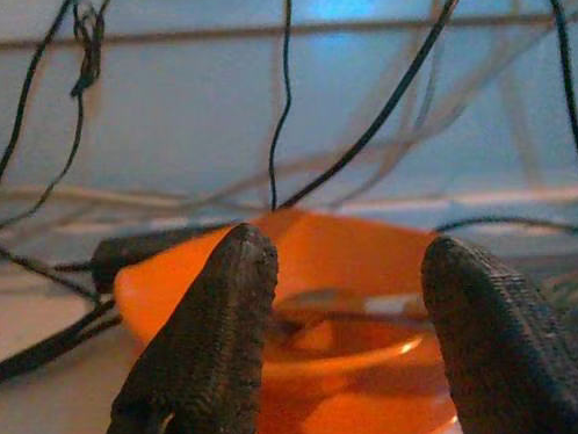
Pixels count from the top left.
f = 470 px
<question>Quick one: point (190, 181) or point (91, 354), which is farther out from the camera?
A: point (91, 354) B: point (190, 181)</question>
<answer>B: point (190, 181)</answer>
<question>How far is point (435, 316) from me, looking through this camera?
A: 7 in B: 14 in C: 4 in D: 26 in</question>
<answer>C: 4 in</answer>
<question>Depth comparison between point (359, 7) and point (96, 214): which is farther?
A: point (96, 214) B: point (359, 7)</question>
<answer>A: point (96, 214)</answer>
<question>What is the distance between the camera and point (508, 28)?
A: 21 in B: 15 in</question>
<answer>B: 15 in</answer>
